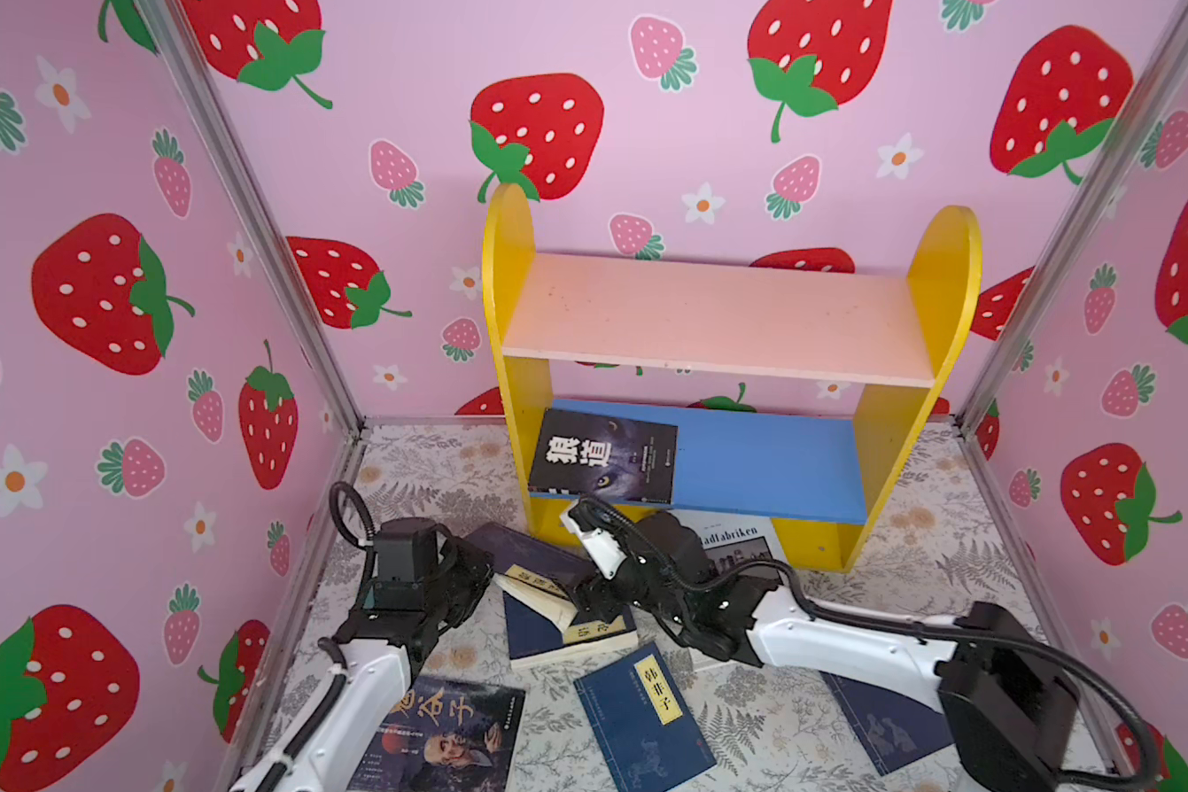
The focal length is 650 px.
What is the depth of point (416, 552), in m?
0.671
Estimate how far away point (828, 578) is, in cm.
102.7
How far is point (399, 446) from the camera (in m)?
1.208
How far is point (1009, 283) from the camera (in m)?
1.065
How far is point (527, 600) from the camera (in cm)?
84.7
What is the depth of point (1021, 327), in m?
1.087
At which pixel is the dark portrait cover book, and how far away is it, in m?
(454, 741), 0.849 m
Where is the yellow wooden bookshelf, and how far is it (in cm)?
(542, 311), 79.3 cm
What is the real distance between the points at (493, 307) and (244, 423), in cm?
48.3
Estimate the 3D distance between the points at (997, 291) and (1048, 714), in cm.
82.6
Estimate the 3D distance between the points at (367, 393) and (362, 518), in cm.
64.4
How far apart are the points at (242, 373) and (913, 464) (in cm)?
112.3
